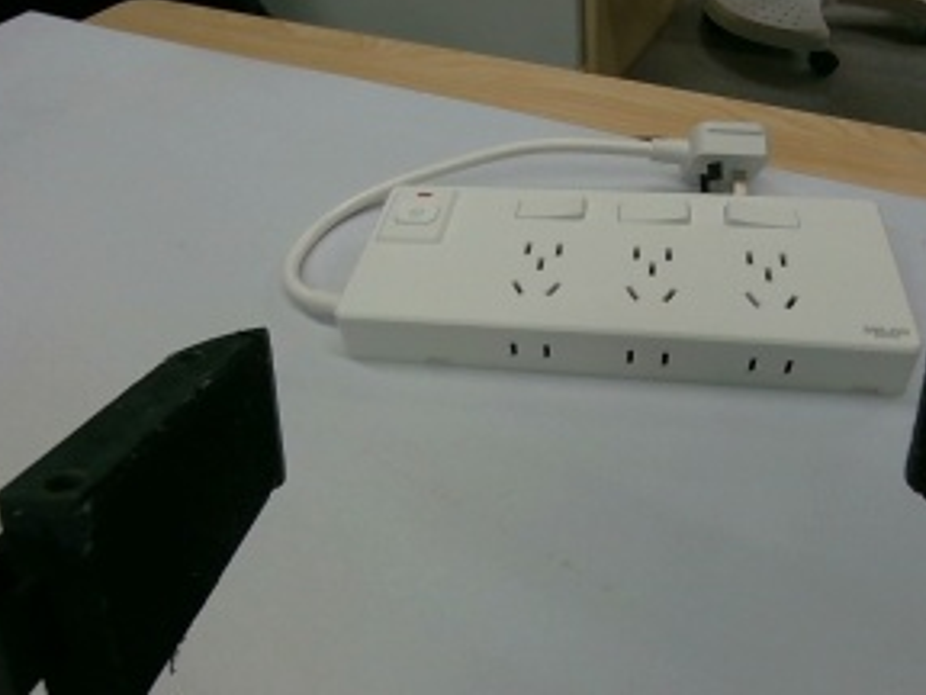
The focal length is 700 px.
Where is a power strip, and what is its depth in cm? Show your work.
Pixel: (647, 284)
Edge pixels: (357, 269), (906, 298)
Apparent size = √((906 - 357)² + (298 - 269)²) = 550 px
True size ≈ 21.0 cm
Distance from the camera = focal length × true size / apparent size = 700 × 21.0 / 550 = 26.7 cm
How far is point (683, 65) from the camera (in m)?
1.80
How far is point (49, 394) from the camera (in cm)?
28.1
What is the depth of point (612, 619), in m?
0.20
